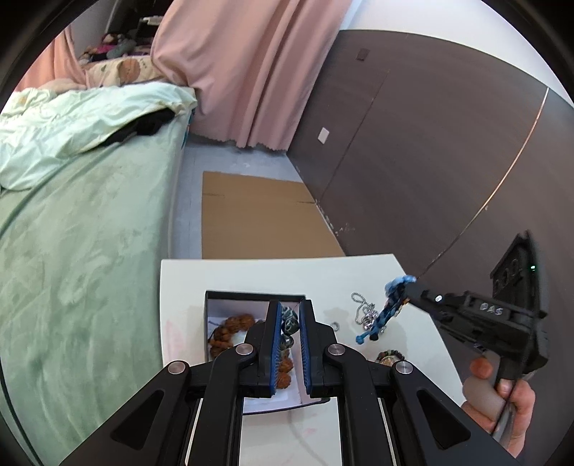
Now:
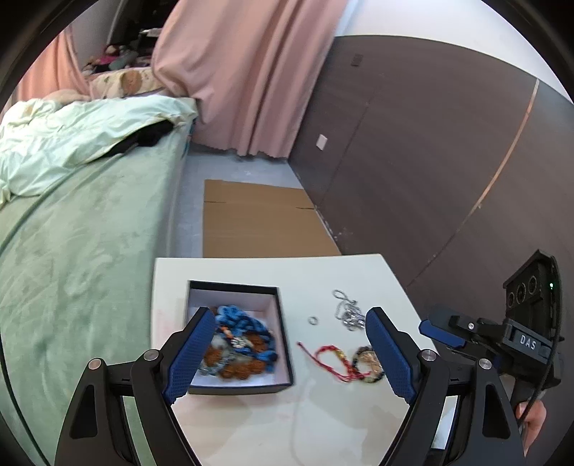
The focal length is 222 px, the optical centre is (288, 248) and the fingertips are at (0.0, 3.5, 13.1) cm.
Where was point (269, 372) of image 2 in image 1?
[294, 386]
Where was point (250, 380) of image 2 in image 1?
[275, 396]
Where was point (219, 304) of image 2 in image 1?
[240, 313]
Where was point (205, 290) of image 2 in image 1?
[223, 300]
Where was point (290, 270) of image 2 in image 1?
[307, 273]
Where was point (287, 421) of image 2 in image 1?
[314, 434]
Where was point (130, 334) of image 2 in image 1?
[136, 350]
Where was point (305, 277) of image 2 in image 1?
[323, 281]
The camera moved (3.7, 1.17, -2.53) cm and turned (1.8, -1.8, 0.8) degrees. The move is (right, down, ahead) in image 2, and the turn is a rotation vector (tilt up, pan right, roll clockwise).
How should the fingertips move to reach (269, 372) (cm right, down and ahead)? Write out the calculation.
In image 1: (294, 386)
Lens distortion: too large to triangulate
Depth ~ 22.4 cm
Right of the camera ~ -2.2 cm
Down from the camera ~ 14.2 cm
Offset = (right, down, depth) - fingertips = (-2.2, 14.2, 22.4) - (0.0, 3.5, 13.1) = (-2.2, 10.7, 9.3) cm
Between the fingers? no
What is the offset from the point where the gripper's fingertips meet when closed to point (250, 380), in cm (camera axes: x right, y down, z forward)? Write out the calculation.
In image 1: (275, 396)
Lens distortion: too large to triangulate
Depth ~ 21.0 cm
Right of the camera ~ -4.2 cm
Down from the camera ~ 14.5 cm
Offset = (right, down, depth) - fingertips = (-4.2, 14.5, 21.0) - (0.0, 3.5, 13.1) = (-4.2, 11.0, 7.9) cm
Between the fingers? no
